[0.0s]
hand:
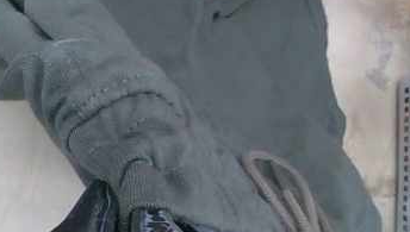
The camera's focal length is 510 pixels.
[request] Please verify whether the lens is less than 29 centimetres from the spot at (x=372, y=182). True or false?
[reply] False.
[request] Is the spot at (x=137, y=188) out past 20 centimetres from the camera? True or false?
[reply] False.
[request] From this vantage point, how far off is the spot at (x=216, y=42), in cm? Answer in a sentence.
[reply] Measured from the camera, the spot at (x=216, y=42) is 40.3 centimetres away.
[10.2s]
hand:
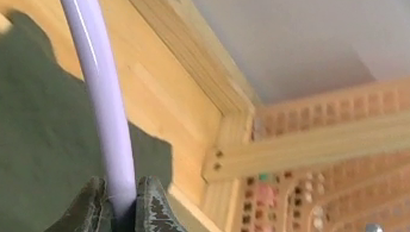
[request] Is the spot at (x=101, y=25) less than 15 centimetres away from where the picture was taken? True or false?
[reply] True.
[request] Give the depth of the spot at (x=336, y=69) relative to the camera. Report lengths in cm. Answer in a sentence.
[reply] Along the camera's viewing axis, the spot at (x=336, y=69) is 85.7 centimetres out.
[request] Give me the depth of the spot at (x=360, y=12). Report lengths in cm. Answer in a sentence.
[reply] Seen from the camera, the spot at (x=360, y=12) lies at a depth of 76.0 centimetres.
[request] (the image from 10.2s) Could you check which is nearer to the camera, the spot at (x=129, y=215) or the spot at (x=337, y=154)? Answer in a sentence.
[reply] In the comparison between the spot at (x=129, y=215) and the spot at (x=337, y=154), the closer to the camera is the spot at (x=129, y=215).
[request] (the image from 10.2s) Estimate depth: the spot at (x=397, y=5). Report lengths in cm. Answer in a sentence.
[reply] Relative to the camera, the spot at (x=397, y=5) sits at a depth of 73.7 centimetres.
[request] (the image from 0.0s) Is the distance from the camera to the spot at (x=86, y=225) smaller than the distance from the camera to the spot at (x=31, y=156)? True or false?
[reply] True.
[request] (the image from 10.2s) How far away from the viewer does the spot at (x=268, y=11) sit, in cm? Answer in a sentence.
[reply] Along the camera's viewing axis, the spot at (x=268, y=11) is 79.8 centimetres out.
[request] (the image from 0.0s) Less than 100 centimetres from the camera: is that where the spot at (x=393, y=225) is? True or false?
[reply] True.
